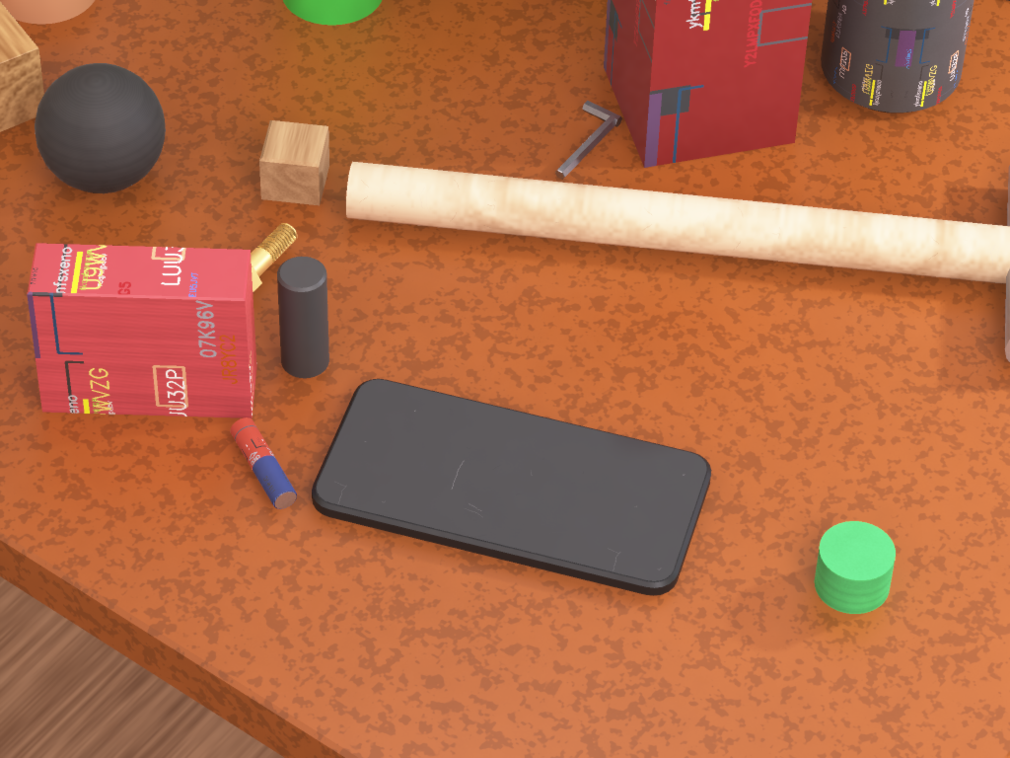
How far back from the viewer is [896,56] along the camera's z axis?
1.422 meters

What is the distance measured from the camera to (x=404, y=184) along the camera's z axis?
138.3cm

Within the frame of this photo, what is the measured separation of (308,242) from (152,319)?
131mm

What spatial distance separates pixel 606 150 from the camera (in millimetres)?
1435

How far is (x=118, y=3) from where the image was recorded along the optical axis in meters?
1.495

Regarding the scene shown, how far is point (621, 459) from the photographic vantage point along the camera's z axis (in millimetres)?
1302

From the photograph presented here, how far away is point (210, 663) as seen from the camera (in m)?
1.239

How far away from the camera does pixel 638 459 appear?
1302mm

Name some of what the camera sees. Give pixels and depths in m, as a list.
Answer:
- box [143,330]: 1.284 m
- cylinder [303,317]: 1.310 m

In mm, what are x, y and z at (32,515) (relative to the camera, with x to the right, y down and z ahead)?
(-190, 55, 1287)

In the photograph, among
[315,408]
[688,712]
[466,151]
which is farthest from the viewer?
[466,151]

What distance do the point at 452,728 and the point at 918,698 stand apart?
18.1 cm

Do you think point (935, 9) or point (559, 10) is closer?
point (935, 9)

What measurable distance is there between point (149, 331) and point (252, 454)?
6.6 centimetres

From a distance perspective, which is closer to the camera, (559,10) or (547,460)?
(547,460)

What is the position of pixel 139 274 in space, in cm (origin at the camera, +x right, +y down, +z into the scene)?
(-14.6, -4.2, 127.8)

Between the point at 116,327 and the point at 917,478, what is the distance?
13.06 inches

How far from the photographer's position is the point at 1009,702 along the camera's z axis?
4.049 feet
